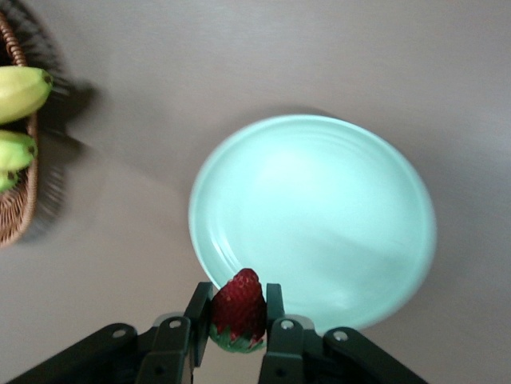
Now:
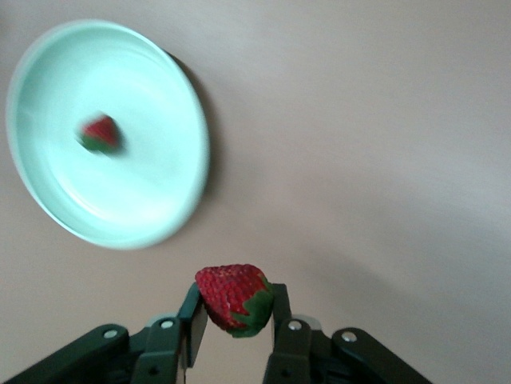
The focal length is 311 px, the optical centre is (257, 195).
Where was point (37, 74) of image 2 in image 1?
[217, 169]
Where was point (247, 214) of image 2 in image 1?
[457, 290]
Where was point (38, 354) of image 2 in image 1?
out of view
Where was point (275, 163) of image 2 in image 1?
[495, 240]
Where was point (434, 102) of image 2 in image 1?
out of view
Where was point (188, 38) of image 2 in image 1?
[394, 115]
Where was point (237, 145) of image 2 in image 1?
[450, 223]
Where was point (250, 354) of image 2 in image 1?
out of view
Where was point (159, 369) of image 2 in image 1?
on the gripper
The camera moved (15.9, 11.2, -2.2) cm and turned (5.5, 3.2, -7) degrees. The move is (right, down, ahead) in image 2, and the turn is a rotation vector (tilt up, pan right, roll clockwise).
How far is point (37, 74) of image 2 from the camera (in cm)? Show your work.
Same point in image 1: (217, 169)
Lens distortion: small
Without the rotation = (217, 169) rotated by (-5.5, -3.2, 7) degrees = (201, 193)
Shift in x = 201 − 37 = 164 px
Pixels from centre = 201 − 257 = -56 px
Depth = (focal length × move right − pixels from centre × move ahead) / shift = (311 × 15.9 − (-56) × (-2.2)) / 164 = (4944.9 − 123.2) / 164 = 4821.7 / 164 = 29.4 cm
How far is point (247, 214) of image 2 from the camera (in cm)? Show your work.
Same point in image 1: (457, 290)
Lens distortion: small
Without the rotation = (457, 290) rotated by (-5.5, -3.2, 7) degrees = (426, 343)
Shift in x = 426 − 247 = 179 px
Pixels from centre = 426 − 257 = 169 px
Depth = (focal length × move right − pixels from centre × move ahead) / shift = (311 × 15.9 − 169 × (-2.2)) / 179 = (4944.9 − (-371.8)) / 179 = 5316.7 / 179 = 29.7 cm
